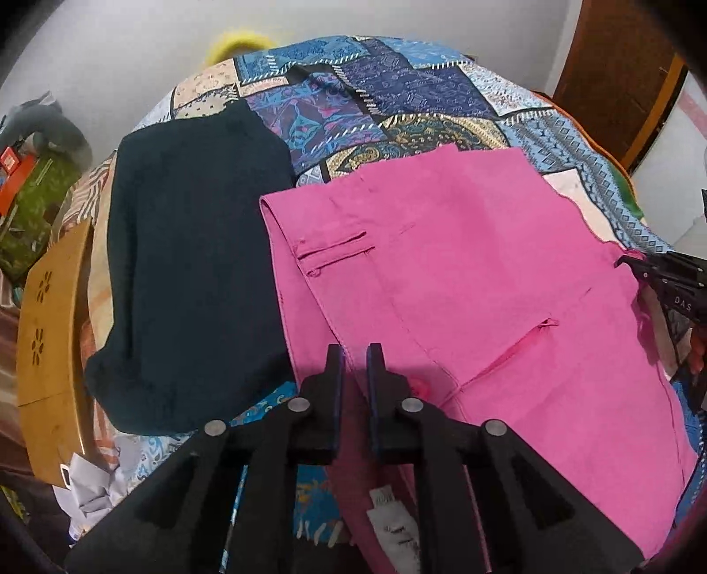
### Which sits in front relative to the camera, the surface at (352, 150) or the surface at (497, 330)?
surface at (497, 330)

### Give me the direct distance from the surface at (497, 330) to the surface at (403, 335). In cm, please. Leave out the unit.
5.8

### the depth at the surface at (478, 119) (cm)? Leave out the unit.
27.6

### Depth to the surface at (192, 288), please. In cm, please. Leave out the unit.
17.7

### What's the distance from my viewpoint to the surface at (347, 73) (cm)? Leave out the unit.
36.2

